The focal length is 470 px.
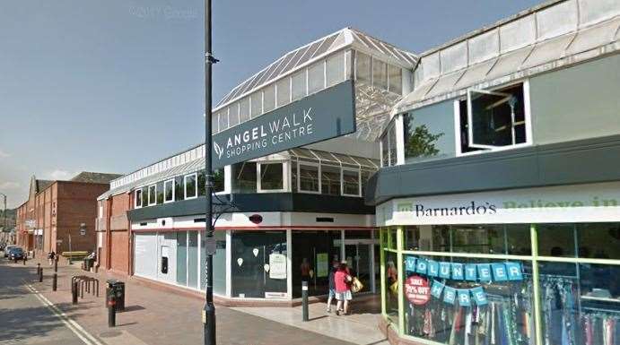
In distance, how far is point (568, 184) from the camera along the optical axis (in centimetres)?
726

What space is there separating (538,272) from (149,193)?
2209 centimetres

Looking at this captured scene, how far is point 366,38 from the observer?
44.2 feet

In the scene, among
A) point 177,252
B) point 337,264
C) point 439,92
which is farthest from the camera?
point 177,252

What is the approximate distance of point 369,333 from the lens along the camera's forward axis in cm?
1227

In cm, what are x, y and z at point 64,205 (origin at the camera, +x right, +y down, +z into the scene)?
(-2972, 401, 5688)

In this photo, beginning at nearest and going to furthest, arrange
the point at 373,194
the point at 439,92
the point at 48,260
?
the point at 439,92 < the point at 373,194 < the point at 48,260

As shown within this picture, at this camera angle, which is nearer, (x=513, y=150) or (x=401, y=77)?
(x=513, y=150)

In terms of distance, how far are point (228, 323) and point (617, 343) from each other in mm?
9952

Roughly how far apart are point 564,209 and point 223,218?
12.6 m

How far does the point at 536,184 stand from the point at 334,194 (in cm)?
1101

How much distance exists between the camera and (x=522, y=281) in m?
8.33

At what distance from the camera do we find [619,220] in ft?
22.5

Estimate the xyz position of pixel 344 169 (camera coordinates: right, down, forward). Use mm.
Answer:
(1403, -108, 18859)

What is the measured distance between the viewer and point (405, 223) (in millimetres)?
10078

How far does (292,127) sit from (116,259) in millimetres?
25739

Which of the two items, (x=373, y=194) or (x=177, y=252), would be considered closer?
(x=373, y=194)

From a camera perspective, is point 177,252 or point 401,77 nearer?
point 401,77

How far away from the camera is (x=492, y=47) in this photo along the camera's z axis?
30.9ft

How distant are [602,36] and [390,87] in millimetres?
5668

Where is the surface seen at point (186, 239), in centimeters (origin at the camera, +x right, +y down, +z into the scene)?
(-556, 302, 2112)

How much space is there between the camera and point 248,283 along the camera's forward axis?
56.7ft

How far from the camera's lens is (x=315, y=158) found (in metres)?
18.0
